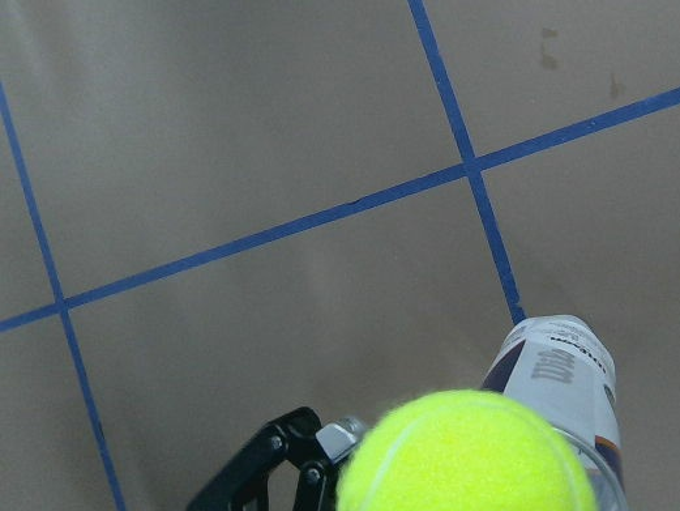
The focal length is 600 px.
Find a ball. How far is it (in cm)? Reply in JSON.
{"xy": [526, 471], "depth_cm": 15.6}
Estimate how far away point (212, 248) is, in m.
0.500
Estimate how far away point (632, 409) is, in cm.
41.1
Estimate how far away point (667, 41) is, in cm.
39.0
